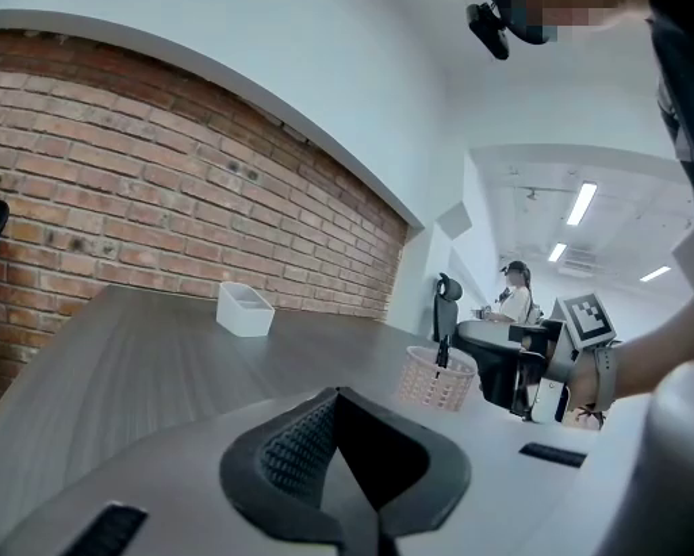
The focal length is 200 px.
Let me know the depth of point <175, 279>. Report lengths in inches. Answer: 19.8 inches
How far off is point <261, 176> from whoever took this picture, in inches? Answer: 25.9 inches
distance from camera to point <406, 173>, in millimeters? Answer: 1089 millimeters
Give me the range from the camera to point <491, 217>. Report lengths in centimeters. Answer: 345.5 centimeters
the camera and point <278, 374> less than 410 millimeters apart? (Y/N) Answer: Y
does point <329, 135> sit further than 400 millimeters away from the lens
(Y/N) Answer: Y
